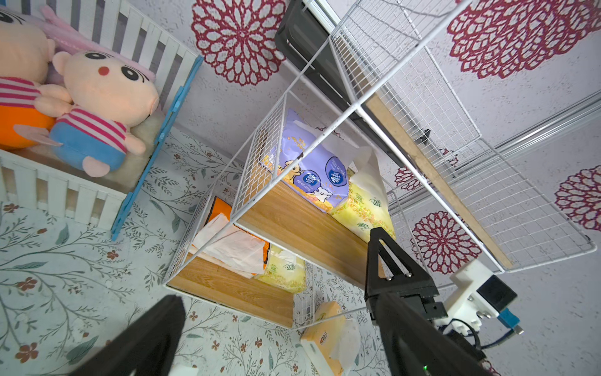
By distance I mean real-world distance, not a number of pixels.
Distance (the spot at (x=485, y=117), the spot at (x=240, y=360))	82.4 centimetres
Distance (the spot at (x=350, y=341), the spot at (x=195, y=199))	49.0 centimetres
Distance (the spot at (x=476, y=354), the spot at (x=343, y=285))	46.1 centimetres
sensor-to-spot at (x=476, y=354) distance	23.8 centimetres
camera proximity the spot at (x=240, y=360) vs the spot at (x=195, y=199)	the spot at (x=240, y=360)
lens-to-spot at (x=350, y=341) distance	51.0 centimetres
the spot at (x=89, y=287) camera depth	30.6 centimetres
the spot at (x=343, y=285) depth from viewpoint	68.1 centimetres
